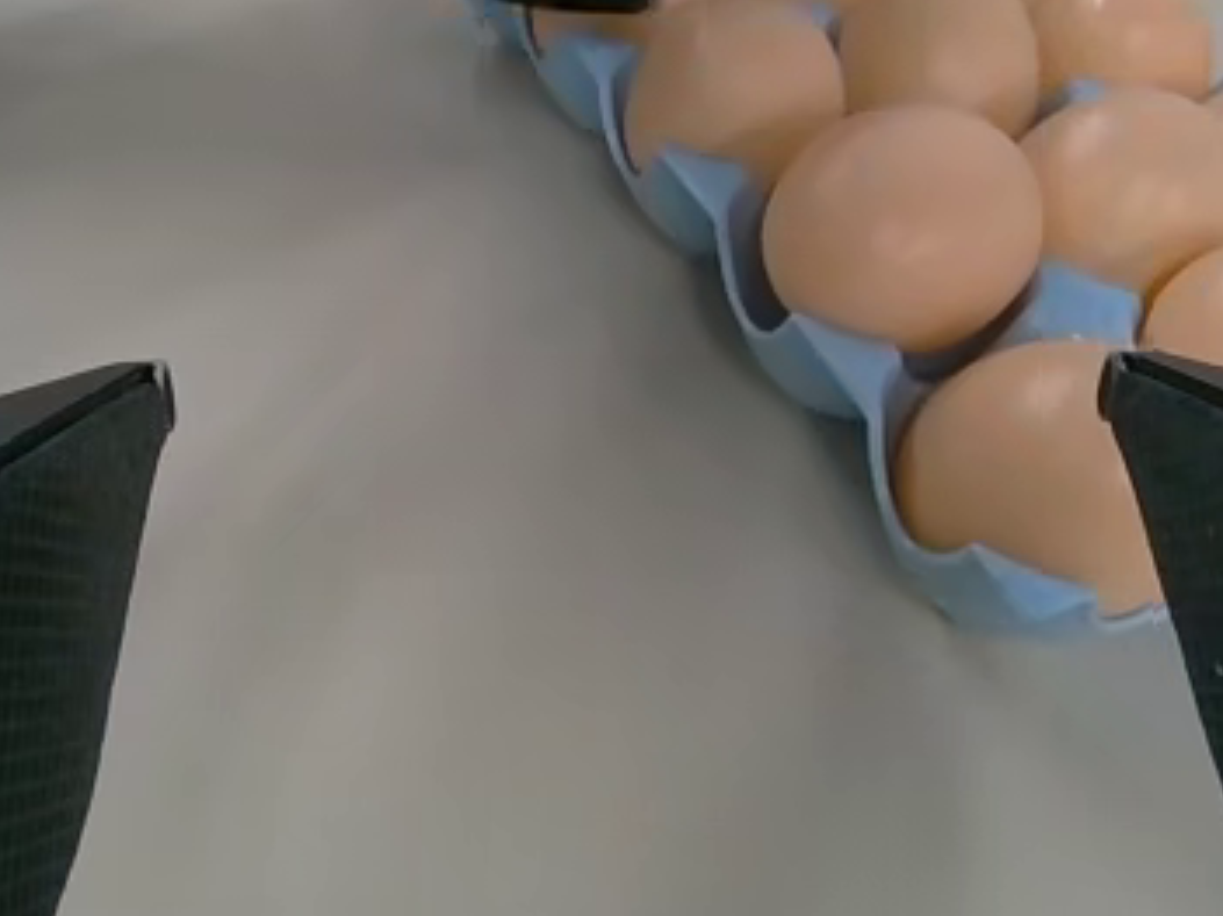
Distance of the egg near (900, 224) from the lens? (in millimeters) Roughly 210 millimeters
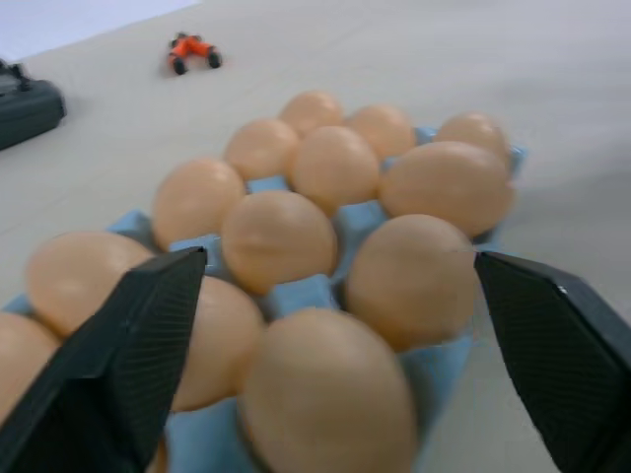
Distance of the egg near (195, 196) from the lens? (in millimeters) Roughly 149 millimeters
